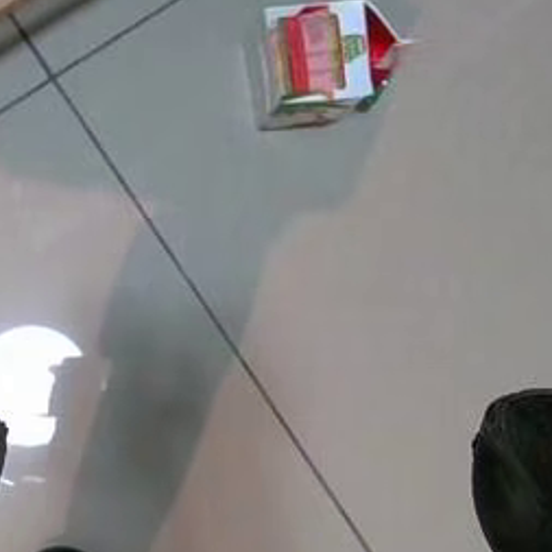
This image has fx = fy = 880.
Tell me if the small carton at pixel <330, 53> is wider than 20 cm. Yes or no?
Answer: No
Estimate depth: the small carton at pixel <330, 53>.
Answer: 62 cm
